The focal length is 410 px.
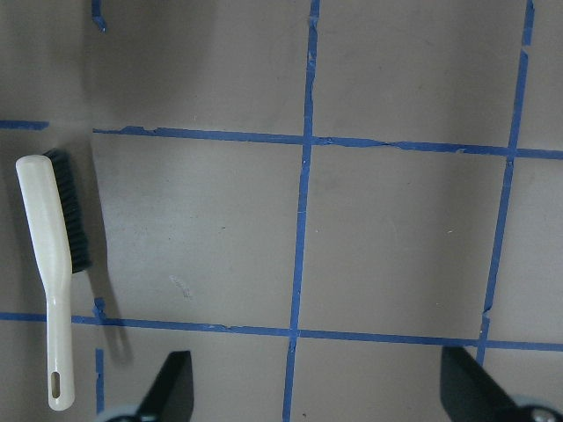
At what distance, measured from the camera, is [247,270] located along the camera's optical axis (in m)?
0.501

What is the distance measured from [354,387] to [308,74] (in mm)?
391

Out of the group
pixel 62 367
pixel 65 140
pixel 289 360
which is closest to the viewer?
pixel 62 367

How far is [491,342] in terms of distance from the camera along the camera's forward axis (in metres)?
0.511

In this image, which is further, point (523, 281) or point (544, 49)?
point (523, 281)

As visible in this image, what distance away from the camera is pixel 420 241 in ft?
1.612

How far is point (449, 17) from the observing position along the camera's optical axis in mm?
448

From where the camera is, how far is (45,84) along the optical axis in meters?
0.467

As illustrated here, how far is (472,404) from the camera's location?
0.120 m

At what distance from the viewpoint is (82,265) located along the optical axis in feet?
1.640

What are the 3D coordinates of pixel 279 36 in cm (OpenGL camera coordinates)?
(-0.4, 19.4, -45.4)

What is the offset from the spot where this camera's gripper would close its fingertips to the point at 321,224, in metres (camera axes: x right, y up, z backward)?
(0.034, 0.041, -0.329)

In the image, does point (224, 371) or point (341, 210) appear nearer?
point (341, 210)

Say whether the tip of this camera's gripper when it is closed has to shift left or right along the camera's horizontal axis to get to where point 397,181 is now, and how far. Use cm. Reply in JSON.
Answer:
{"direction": "right", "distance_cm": 12.2}

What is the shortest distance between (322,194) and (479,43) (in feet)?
0.792

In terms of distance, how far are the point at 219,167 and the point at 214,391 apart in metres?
0.289

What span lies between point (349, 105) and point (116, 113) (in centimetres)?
26.8

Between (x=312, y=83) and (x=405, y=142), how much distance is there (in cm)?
12.7

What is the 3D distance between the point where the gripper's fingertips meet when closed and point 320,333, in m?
0.367

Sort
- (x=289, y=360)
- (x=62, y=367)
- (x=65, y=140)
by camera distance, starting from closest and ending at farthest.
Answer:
1. (x=62, y=367)
2. (x=65, y=140)
3. (x=289, y=360)

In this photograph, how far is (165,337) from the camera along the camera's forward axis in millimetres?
517

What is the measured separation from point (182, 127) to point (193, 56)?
0.080m

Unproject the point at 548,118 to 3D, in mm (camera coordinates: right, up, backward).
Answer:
(303, 106, -465)

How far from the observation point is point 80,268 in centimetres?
50.0

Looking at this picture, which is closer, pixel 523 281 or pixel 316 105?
pixel 316 105

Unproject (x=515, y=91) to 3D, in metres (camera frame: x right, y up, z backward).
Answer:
(0.263, 0.135, -0.461)

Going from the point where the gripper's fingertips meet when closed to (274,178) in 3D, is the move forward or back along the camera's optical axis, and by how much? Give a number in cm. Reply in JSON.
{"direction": "forward", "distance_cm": 32.1}
